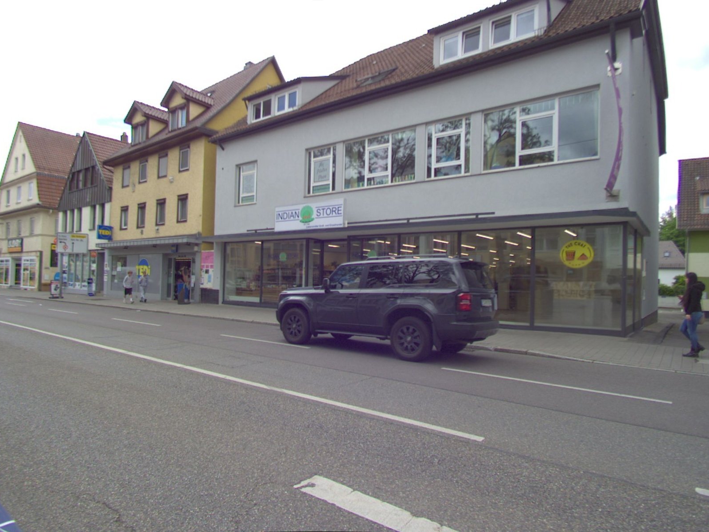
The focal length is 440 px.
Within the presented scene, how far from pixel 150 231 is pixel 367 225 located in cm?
1541

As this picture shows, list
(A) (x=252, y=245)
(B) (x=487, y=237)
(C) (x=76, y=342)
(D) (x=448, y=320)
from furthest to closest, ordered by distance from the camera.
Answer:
(A) (x=252, y=245)
(B) (x=487, y=237)
(C) (x=76, y=342)
(D) (x=448, y=320)

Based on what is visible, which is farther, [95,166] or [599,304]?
[95,166]

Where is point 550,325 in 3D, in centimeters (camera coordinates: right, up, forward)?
(319, -95, 752)

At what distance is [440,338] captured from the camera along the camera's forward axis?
25.4 ft

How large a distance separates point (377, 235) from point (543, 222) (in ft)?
18.6

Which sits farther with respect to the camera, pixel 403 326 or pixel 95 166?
pixel 95 166

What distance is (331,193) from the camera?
1744 centimetres

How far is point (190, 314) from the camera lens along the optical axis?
56.9ft

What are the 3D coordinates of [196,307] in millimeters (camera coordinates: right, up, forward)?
(-7615, -1940, 20771)

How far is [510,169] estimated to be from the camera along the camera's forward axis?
533 inches

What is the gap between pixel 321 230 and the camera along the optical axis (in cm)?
1603

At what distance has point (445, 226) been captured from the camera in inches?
531

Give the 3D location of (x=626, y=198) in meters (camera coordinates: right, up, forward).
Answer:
(6.82, 1.65, 11.70)

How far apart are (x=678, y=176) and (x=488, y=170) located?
1424 inches

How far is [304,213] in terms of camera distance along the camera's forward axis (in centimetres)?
1672

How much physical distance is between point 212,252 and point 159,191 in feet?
18.9

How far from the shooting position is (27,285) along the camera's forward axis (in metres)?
37.1

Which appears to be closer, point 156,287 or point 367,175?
point 367,175

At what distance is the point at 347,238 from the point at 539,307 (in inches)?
435

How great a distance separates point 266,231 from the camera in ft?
59.4

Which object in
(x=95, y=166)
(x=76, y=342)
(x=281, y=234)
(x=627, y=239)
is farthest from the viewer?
(x=95, y=166)

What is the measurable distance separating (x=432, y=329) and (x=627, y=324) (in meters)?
6.82
